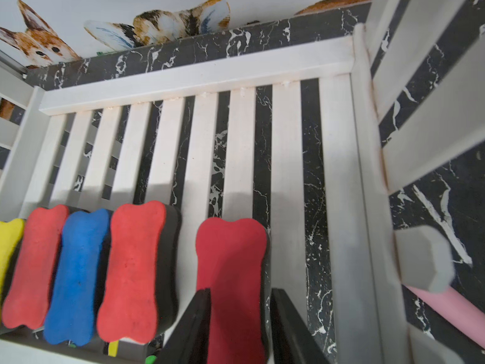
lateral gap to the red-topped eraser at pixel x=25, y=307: left: 13.9 cm
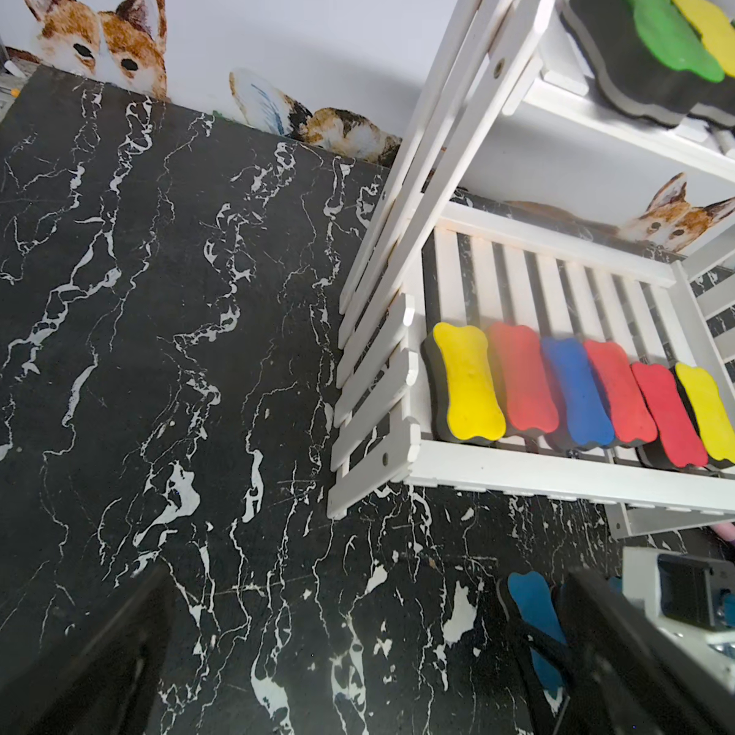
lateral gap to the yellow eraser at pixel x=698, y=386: right: 24.5 cm
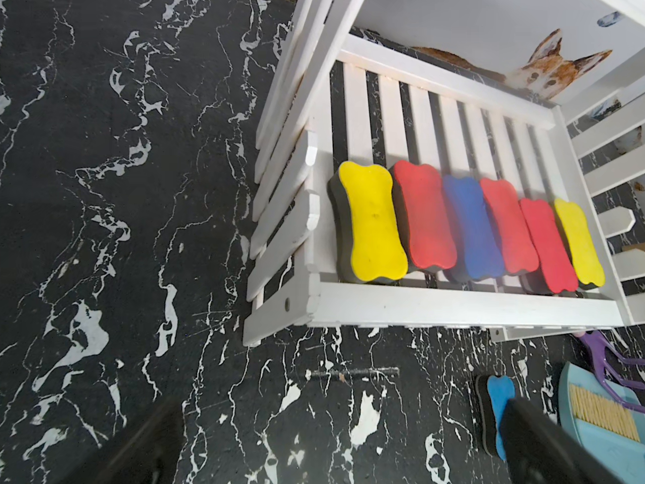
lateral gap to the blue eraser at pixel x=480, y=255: right: 9.0 cm
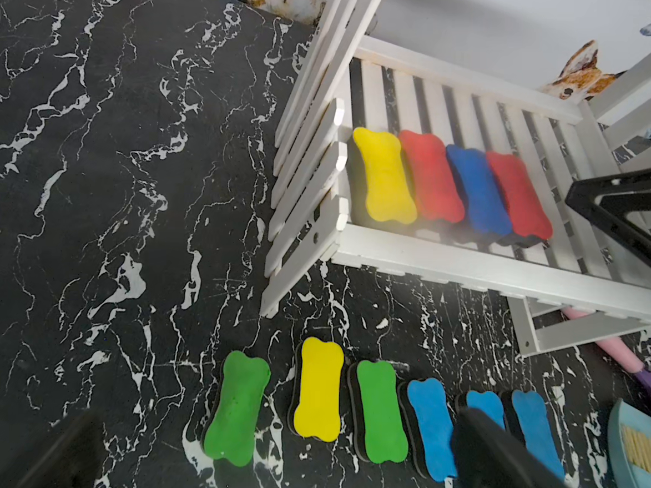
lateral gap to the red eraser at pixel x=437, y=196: right: 10.6 cm
